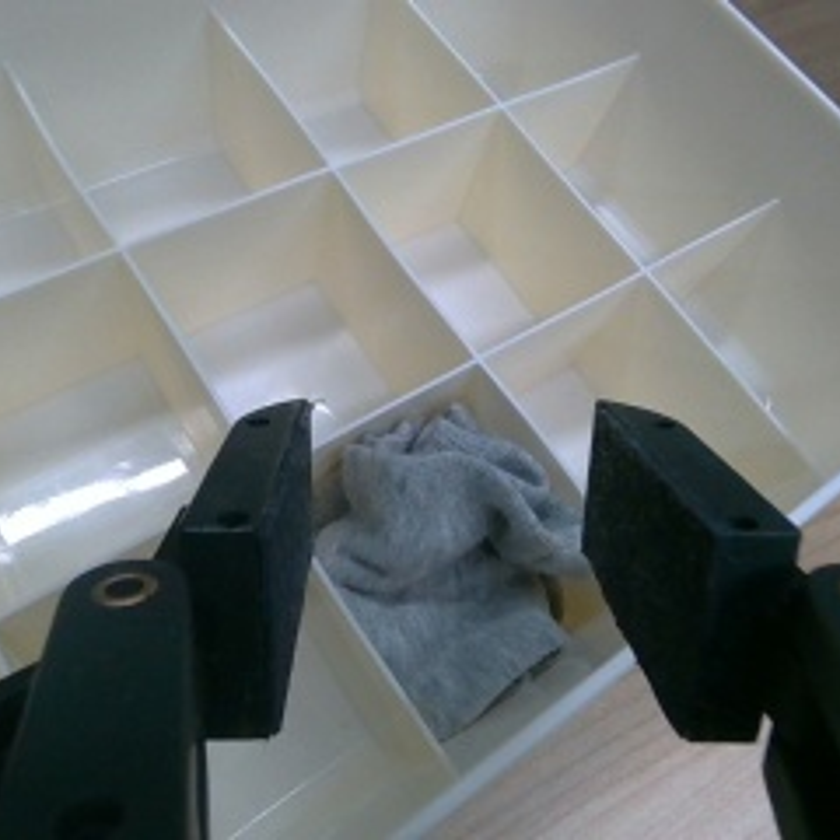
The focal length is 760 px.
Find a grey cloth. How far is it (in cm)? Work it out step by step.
Position in the image: (446, 530)
Endpoints: (374, 434), (534, 664)
Size in pixels = √((534 − 374)² + (664 − 434)²) = 280 px
Physical size ≈ 5.7 cm
Depth = focal length × physical size / size in pixels = 760 × 5.7 / 280 = 15.5 cm
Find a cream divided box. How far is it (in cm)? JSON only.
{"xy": [40, 229], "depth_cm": 22.4}
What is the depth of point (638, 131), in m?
0.246
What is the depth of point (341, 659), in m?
0.170
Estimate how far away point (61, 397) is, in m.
0.203
